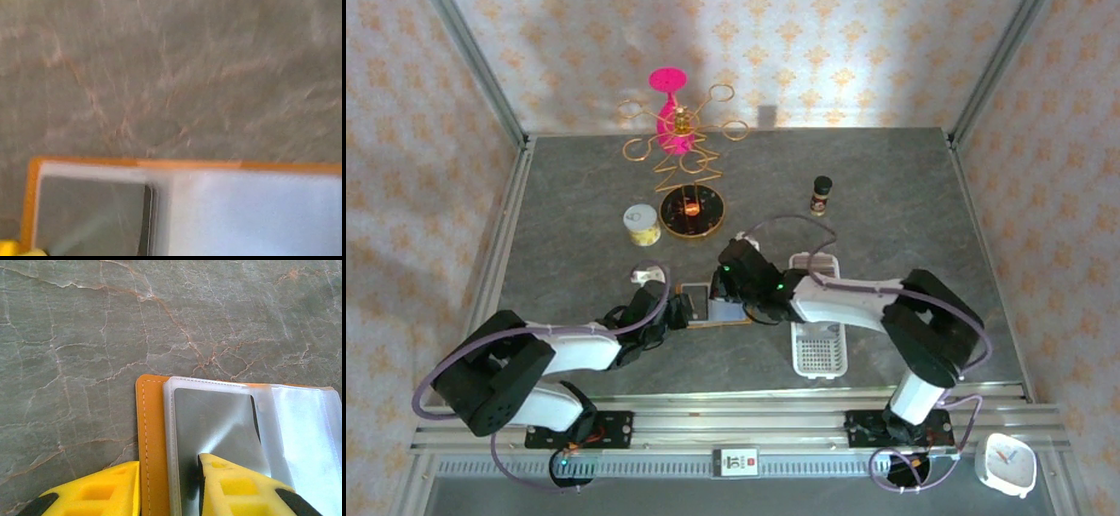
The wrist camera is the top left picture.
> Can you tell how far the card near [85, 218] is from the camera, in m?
Maybe 0.175 m.
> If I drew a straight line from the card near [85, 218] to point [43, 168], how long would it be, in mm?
roughly 35 mm
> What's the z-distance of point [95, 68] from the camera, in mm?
Estimated at 188 mm.
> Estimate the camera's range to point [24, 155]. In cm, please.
20.0 cm from the camera.
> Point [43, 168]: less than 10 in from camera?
Yes
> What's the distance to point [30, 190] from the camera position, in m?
Roughly 0.195 m.
